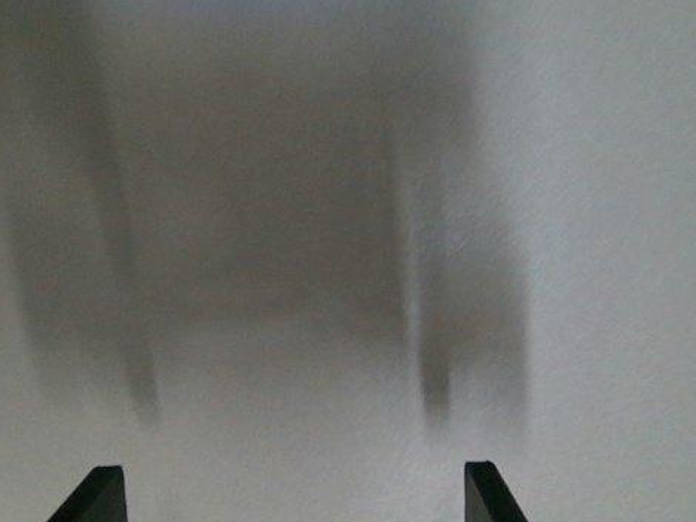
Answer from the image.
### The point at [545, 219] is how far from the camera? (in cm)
approx. 16.2 centimetres

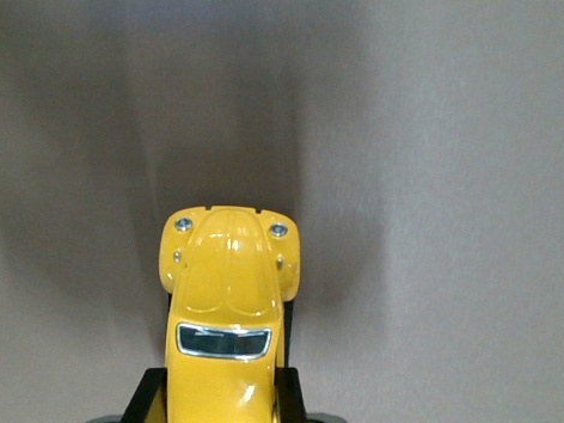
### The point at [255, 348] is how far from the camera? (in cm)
approx. 13.6 centimetres

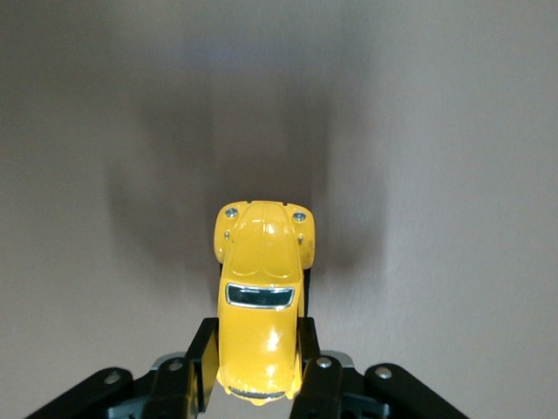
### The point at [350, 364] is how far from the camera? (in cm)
approx. 12.8 centimetres

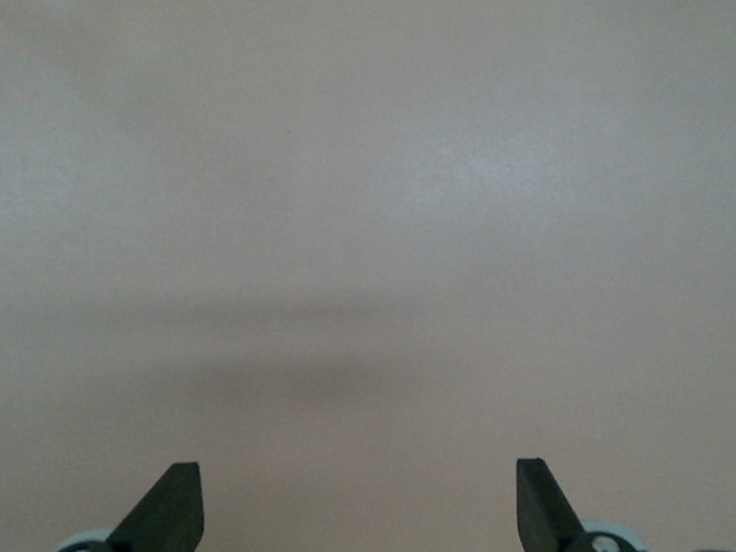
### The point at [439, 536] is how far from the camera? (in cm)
approx. 67.3 centimetres

